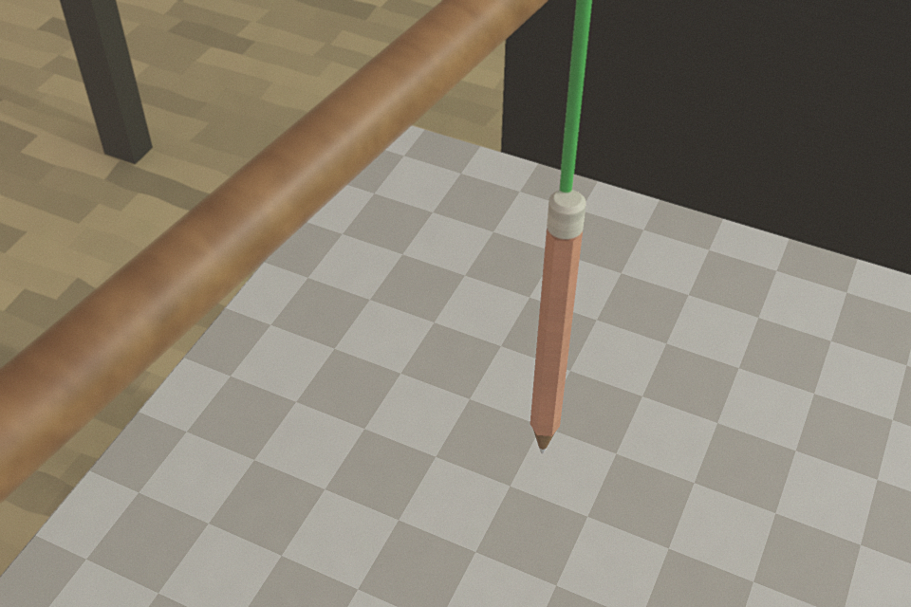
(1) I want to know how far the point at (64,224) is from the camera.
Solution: ~199.9 cm
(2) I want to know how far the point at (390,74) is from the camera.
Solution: ~15.3 cm
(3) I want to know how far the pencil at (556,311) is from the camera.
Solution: ~25.3 cm
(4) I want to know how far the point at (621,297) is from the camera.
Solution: ~67.9 cm
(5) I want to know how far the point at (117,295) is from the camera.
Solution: ~12.5 cm
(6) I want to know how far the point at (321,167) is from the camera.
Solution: ~14.3 cm
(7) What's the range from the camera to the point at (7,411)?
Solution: ~11.5 cm
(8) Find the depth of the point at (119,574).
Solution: ~55.0 cm
